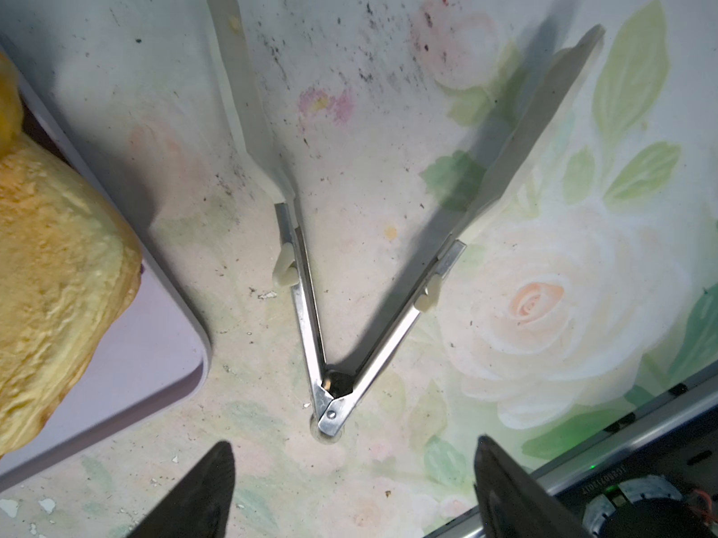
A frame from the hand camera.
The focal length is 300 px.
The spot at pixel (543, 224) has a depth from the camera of 17 cm.
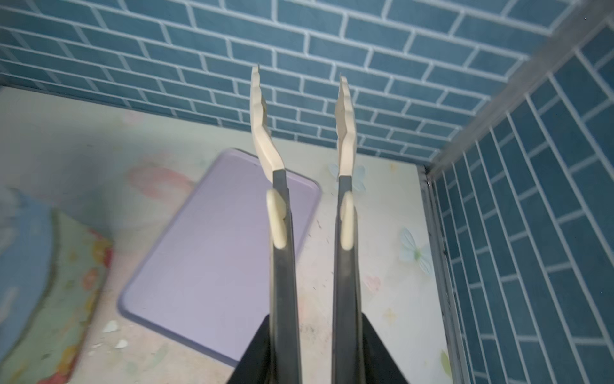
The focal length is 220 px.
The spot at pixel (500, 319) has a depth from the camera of 42 cm.
